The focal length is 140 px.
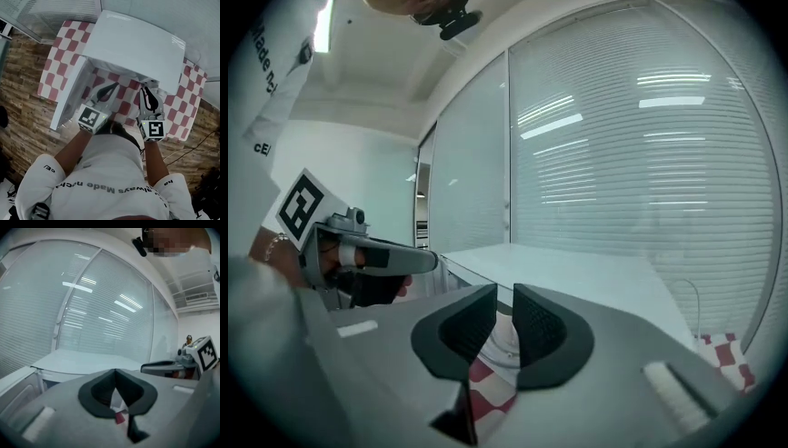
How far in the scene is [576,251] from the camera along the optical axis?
431mm

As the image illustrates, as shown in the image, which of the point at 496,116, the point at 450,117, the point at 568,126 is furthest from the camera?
the point at 450,117

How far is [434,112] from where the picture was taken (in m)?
1.487

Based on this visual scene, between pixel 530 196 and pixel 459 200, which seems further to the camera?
pixel 459 200

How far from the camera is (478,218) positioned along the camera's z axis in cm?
76.1

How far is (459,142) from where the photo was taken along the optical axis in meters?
0.943

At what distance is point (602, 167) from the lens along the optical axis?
370 mm

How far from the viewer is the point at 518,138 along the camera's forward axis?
575mm

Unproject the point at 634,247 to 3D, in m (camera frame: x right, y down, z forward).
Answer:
(0.370, 0.072, 0.314)

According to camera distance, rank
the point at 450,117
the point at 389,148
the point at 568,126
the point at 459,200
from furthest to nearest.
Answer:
1. the point at 389,148
2. the point at 450,117
3. the point at 459,200
4. the point at 568,126

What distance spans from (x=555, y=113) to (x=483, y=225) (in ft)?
2.095

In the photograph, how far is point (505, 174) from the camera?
0.603 m

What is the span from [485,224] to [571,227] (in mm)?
437

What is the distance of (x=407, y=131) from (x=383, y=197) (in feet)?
4.233

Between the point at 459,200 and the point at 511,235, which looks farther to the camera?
the point at 459,200

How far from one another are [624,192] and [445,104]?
1999 millimetres

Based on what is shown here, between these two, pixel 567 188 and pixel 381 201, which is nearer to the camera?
pixel 567 188

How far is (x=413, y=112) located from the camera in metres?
1.881

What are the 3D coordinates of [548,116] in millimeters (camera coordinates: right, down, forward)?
(172, -458, 475)

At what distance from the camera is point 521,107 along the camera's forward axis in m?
0.557

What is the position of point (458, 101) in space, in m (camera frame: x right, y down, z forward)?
(-0.492, -1.206, 1.027)

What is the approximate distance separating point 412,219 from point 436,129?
153.5 centimetres

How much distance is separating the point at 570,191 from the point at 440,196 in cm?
107.5
